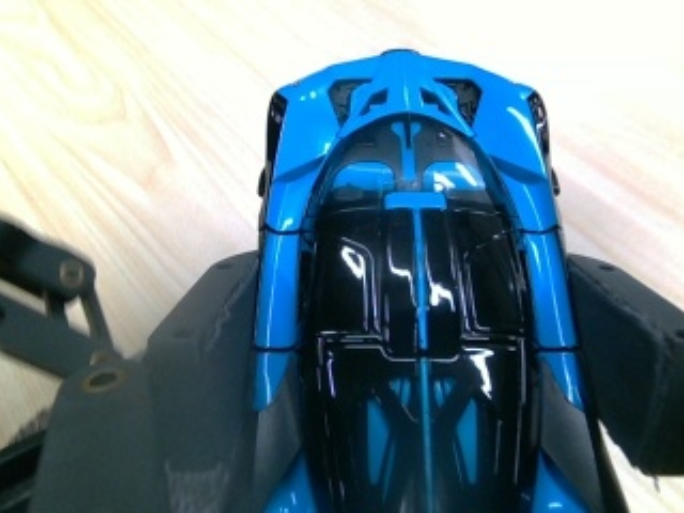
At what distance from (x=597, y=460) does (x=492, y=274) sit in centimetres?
3.3

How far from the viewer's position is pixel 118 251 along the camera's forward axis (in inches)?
8.69

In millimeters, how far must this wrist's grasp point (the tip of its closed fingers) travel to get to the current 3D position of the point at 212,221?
136

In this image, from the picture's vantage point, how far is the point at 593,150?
21.7cm

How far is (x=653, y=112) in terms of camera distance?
8.81 inches

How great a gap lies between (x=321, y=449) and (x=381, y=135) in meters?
0.061

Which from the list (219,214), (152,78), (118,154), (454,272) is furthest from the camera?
(152,78)

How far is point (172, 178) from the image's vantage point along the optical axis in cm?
23.8

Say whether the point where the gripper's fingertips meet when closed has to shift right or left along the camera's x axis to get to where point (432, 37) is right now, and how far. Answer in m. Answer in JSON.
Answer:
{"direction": "right", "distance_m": 0.038}

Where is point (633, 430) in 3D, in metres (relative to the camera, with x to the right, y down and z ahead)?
(0.044, 0.026, 0.067)

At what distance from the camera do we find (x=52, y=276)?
0.110m

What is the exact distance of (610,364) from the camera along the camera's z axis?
0.073 m

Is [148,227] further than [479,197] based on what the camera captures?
Yes

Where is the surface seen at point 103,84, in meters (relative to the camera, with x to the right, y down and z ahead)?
(-0.139, -0.101, 0.277)

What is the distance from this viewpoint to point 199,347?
0.210 feet

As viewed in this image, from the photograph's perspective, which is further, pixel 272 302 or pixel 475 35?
pixel 475 35

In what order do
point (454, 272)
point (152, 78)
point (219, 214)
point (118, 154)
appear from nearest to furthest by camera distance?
point (454, 272) < point (219, 214) < point (118, 154) < point (152, 78)

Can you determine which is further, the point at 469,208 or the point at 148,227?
the point at 148,227

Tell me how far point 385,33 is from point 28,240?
0.229m

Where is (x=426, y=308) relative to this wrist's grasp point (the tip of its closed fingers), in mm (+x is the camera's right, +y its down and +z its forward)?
(0, 3, -33)

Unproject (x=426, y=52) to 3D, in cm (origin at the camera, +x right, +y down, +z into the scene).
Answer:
(4.8, -11.6, 26.0)

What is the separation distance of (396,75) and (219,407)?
7.5 cm

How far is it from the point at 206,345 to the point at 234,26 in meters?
0.276

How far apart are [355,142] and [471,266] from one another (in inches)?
1.37

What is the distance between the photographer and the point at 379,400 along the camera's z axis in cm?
7.7

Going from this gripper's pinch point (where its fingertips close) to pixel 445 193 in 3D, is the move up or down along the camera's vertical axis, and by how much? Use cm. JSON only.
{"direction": "up", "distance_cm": 1.8}

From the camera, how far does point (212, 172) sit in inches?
9.33
